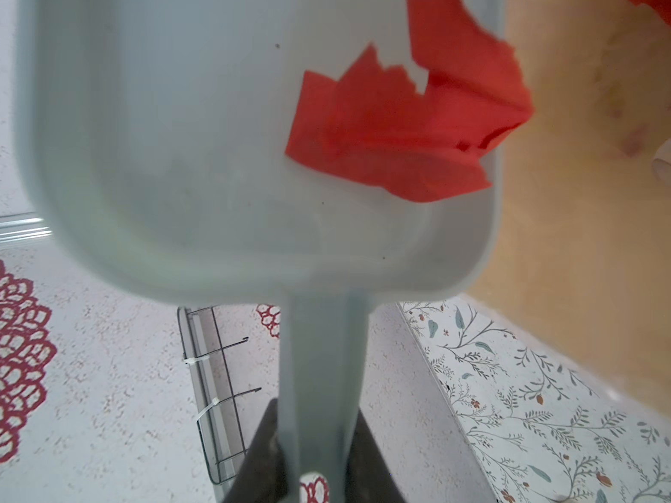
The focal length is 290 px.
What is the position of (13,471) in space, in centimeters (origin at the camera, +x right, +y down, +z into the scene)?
(-40.1, 25.8, 32.5)

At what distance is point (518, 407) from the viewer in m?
0.40

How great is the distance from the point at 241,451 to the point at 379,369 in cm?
27.4

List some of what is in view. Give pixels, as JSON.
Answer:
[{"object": "dustpan", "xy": [214, 151]}]

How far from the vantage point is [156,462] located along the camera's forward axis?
0.38 metres

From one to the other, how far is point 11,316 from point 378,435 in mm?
604

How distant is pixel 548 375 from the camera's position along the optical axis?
35.8 cm

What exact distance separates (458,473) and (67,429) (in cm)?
61.2

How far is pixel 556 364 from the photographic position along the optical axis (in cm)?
34.9

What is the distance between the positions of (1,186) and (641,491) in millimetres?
851

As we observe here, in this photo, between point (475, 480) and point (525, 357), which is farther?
point (475, 480)

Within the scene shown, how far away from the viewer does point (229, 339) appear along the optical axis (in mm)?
459

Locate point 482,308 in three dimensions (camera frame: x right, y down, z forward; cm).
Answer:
(19.9, 7.4, 41.4)

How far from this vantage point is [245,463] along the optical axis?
0.07m

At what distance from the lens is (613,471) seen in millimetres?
324

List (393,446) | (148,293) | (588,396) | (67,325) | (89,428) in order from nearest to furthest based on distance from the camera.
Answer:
(148,293) < (588,396) < (89,428) < (67,325) < (393,446)

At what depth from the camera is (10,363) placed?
0.37 metres

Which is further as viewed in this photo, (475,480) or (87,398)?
(475,480)
